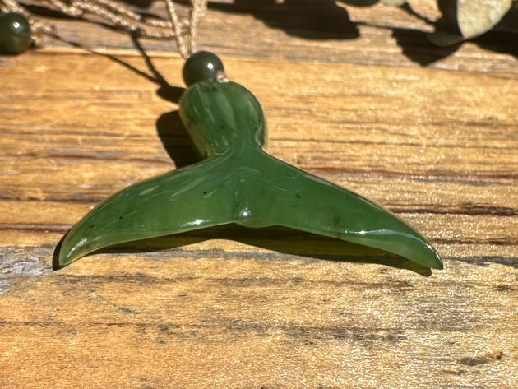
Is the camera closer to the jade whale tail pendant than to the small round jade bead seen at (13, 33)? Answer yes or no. yes
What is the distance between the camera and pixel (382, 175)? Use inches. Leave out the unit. 6.1
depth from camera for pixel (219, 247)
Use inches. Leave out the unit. 5.5
